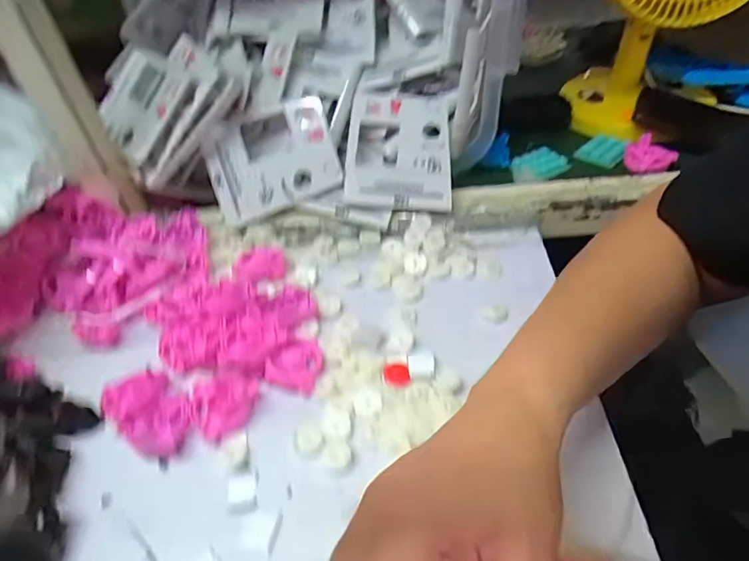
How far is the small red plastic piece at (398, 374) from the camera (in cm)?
39.3
